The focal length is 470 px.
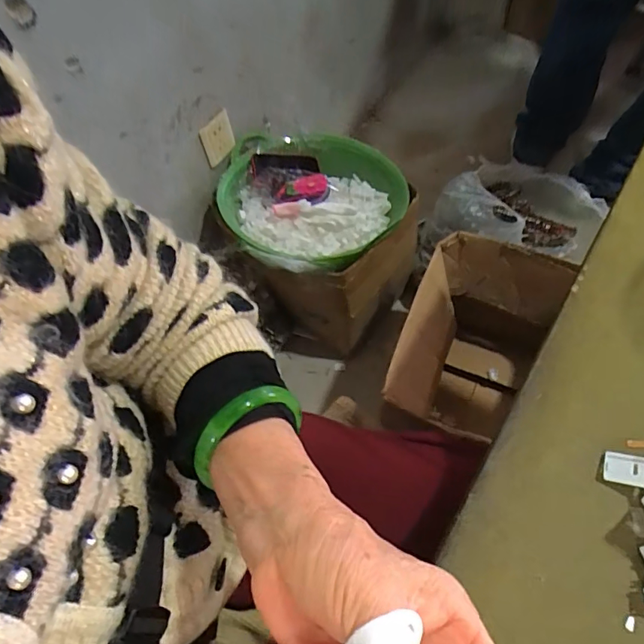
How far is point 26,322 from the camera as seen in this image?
0.202 metres

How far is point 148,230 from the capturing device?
1.004ft

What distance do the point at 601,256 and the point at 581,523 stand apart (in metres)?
0.222

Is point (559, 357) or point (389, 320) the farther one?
point (389, 320)

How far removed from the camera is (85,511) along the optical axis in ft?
0.701

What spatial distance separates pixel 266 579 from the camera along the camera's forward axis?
0.696 ft

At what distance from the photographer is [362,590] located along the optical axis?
0.594ft

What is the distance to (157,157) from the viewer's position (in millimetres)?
889

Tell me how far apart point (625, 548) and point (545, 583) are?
55 mm

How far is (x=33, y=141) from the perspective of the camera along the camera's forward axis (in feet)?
0.637

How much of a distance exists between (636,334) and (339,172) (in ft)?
2.820

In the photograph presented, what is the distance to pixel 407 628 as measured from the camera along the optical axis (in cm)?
17.5

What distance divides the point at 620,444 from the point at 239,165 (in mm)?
922

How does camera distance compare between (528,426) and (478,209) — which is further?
(478,209)

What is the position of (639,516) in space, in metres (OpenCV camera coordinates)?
(0.196, 0.120, 0.291)

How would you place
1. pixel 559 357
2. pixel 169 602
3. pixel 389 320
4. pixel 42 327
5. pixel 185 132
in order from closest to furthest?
pixel 42 327 < pixel 169 602 < pixel 559 357 < pixel 185 132 < pixel 389 320

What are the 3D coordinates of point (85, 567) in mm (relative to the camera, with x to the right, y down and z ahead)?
(-119, 123, 236)

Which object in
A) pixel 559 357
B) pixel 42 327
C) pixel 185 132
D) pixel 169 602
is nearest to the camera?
pixel 42 327

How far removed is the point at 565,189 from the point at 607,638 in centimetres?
103.1

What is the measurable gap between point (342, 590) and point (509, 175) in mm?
1203

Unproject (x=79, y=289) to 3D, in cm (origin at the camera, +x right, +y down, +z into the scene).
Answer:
(-12.3, -1.6, 24.1)

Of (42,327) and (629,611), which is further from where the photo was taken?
(629,611)

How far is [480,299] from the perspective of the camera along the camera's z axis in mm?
995
